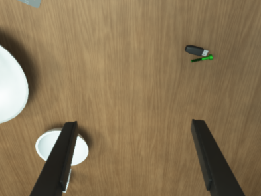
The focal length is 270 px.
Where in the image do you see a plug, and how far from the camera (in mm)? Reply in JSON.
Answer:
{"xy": [196, 50], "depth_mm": 336}

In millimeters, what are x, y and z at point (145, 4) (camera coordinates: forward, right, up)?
(308, 17, 107)

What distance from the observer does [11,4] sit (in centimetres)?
30.5

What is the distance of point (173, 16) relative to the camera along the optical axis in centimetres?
31.7

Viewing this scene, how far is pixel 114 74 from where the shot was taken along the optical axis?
0.366 meters

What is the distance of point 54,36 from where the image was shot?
0.330m

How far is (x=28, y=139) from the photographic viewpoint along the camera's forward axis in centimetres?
44.0

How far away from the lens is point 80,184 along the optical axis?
1.690ft

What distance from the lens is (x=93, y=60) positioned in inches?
13.85

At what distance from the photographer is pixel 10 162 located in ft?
1.554
